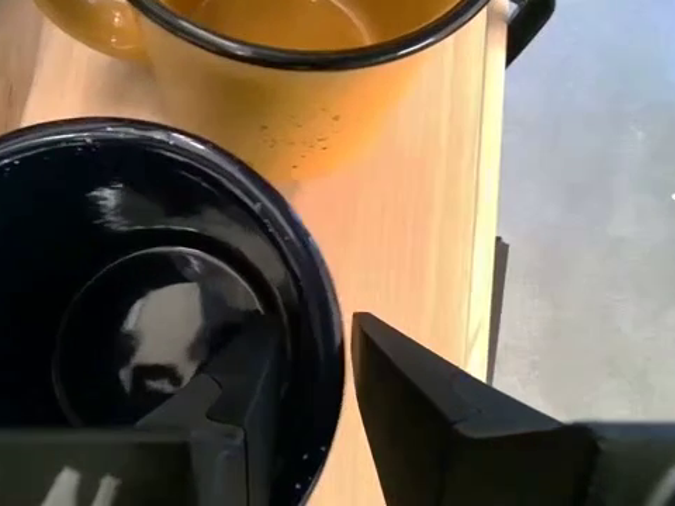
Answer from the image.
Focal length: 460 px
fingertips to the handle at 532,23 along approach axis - 32 cm.
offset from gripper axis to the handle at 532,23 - 20 cm right, 10 cm up.
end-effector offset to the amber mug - 1 cm left, 5 cm up, 2 cm forward.
